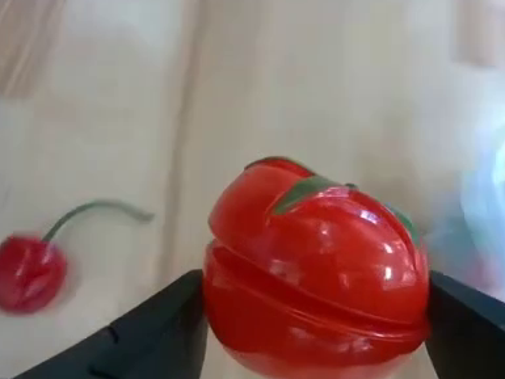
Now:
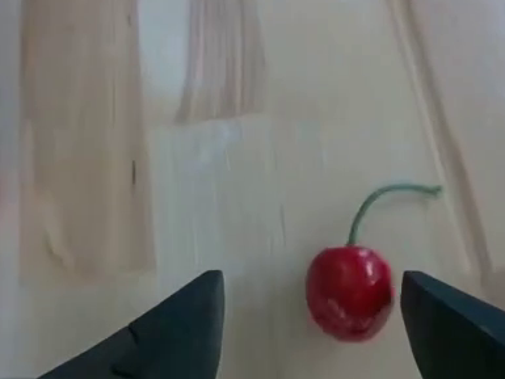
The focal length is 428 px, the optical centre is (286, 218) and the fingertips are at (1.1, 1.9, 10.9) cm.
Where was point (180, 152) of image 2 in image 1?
out of view
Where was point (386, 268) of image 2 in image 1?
[64, 263]
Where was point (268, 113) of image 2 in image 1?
[30, 103]
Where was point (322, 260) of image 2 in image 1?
[11, 246]
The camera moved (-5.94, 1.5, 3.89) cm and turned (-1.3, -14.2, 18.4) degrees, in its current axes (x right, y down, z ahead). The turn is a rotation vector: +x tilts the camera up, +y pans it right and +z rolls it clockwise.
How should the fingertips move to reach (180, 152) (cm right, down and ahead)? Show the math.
Same point in image 1: out of view, so can't triangulate
Depth ~ 14.3 cm
Right of the camera = (x - centre x) * depth / focal length = (180 - 286) * 14.3 / 428 = -3.5 cm
Down from the camera = (y - centre y) * depth / focal length = (152 - 218) * 14.3 / 428 = -2.2 cm
From the fingertips = (right, down, depth) - fingertips = (-3.5, -2.2, 14.3) - (1.1, 1.9, 10.9) = (-4.6, -4.1, 3.4) cm
Between the fingers? no
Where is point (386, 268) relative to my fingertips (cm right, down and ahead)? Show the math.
Same point in image 1: (64, 263)
Lens distortion: small
Without the rotation = (64, 263) rotated by (1.3, 14.2, -18.4) degrees = (205, 296)
Shift in x = 205 - 386 = -181 px
Pixels from centre = 205 - 286 = -81 px
Depth = (focal length * move right - pixels from centre * move ahead) / shift = (428 * (-5.94) - (-81) * 3.89) / (-181) = (-2542.32 - (-315.09)) / (-181) = -2227.23 / (-181) = 12.3 cm
Right of the camera = (x - centre x) * depth / focal length = (386 - 286) * 12.3 / 428 = 2.9 cm
Down from the camera = (y - centre y) * depth / focal length = (268 - 218) * 12.3 / 428 = 1.4 cm
From the fingertips = (right, down, depth) - fingertips = (2.9, 1.4, 12.3) - (1.1, 1.9, 10.9) = (1.8, -0.5, 1.4) cm
Between the fingers? maybe
